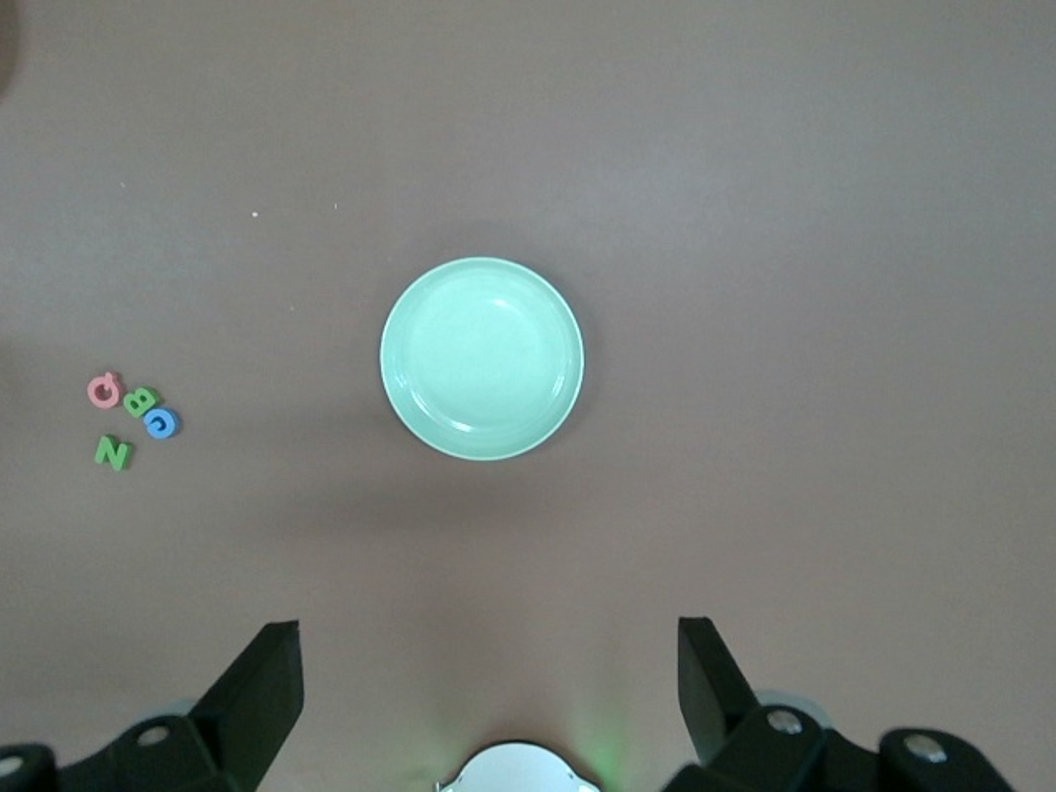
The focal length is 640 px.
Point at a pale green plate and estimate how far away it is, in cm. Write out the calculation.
Location: (482, 358)
Endpoints: (380, 359), (584, 359)
Size in pixels = 584 - 380 = 204 px
Actual size ≈ 19.9 cm
Depth = focal length × actual size / size in pixels = 640 × 19.9 / 204 = 62.4 cm
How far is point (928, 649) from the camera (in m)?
0.684
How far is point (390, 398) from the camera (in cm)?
62.8
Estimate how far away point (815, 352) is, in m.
0.632
